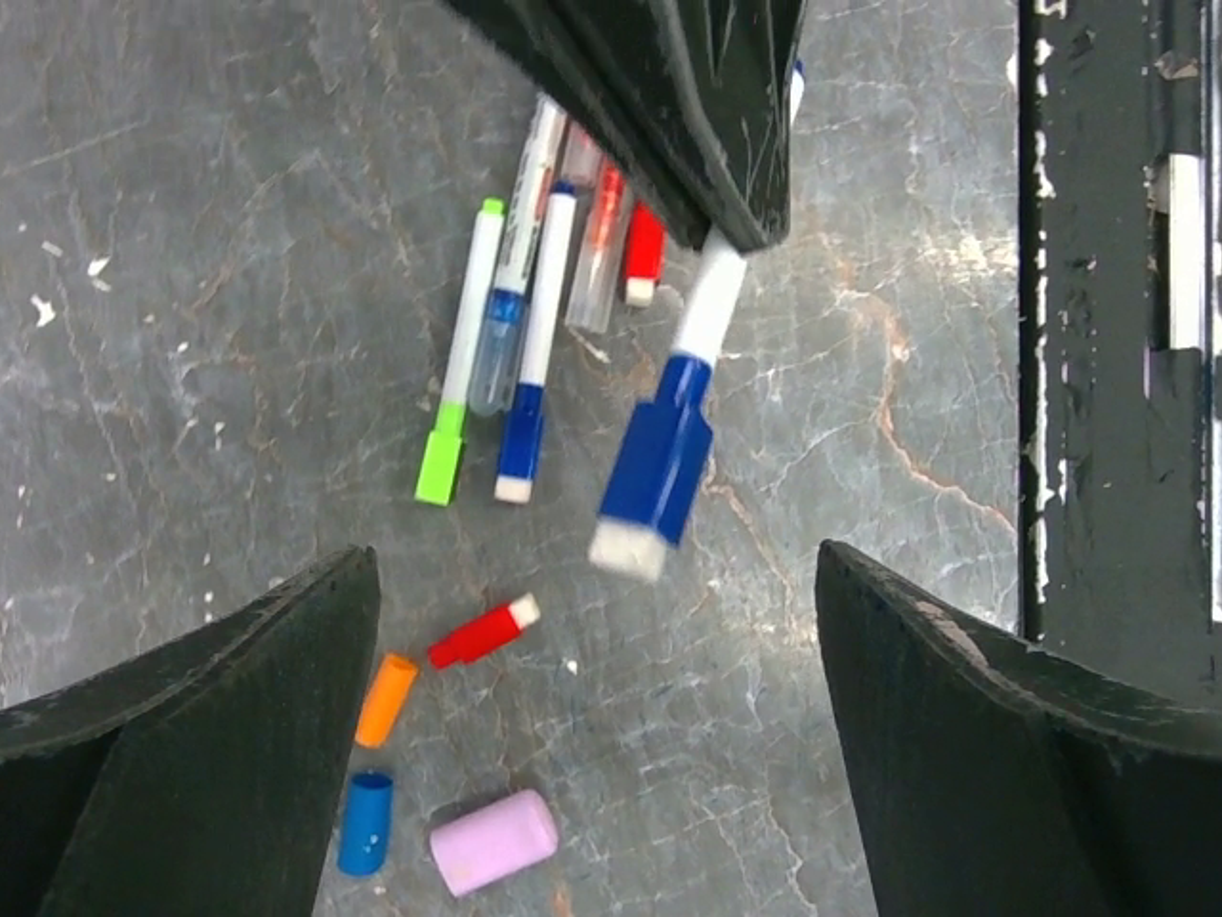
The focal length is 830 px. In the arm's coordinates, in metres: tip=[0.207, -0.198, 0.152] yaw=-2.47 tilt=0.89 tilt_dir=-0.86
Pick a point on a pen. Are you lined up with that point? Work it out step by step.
Pen: pixel (442, 449)
Spot straight below the gripper: (593, 563)
Gap right in the picture ≈ -0.058 m
Gap up in the picture ≈ 0.025 m
Picture right, in the arm's axes = (cos(yaw), sin(yaw)) = (cos(-2.47), sin(-2.47)) = (-0.783, -0.622)
Picture up, in the arm's axes = (-sin(yaw), cos(yaw)) = (0.622, -0.783)
Move = gap right × picture right + gap up × picture up = -0.058 × (-0.783, -0.622) + 0.025 × (0.622, -0.783) = (0.061, 0.017) m
Target = tip + move = (0.207, -0.198) + (0.061, 0.017) = (0.268, -0.181) m
Length of the move = √(0.061² + 0.017²) = 0.063 m
Lined up (within 0.02 m)? 0.063 ≥ 0.02, so no
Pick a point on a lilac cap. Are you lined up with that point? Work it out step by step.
Lilac cap: pixel (499, 839)
Spot straight below the gripper: (593, 563)
Gap right in the picture ≈ -0.039 m
Gap up in the picture ≈ -0.107 m
Picture right, in the arm's axes = (cos(yaw), sin(yaw)) = (cos(-2.47), sin(-2.47)) = (-0.783, -0.622)
Picture up, in the arm's axes = (-sin(yaw), cos(yaw)) = (0.622, -0.783)
Move = gap right × picture right + gap up × picture up = -0.039 × (-0.783, -0.622) + (-0.107) × (0.622, -0.783) = (-0.036, 0.108) m
Target = tip + move = (0.207, -0.198) + (-0.036, 0.108) = (0.171, -0.090) m
Length of the move = √((-0.036)² + 0.108²) = 0.114 m
Lined up (within 0.02 m)? 0.114 ≥ 0.02, so no
